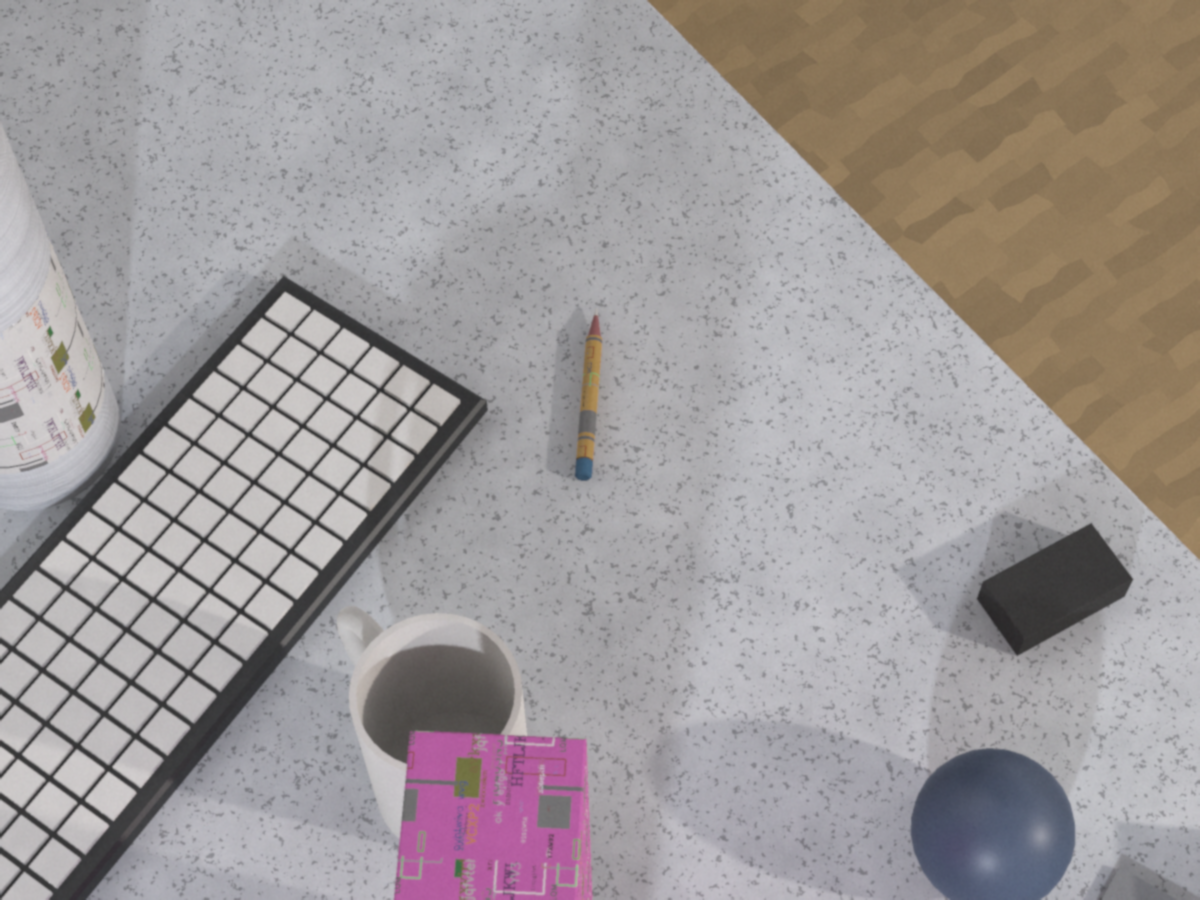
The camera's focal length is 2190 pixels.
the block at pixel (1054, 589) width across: 1.5 inches
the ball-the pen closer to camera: the ball
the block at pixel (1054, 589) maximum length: 2.6 inches
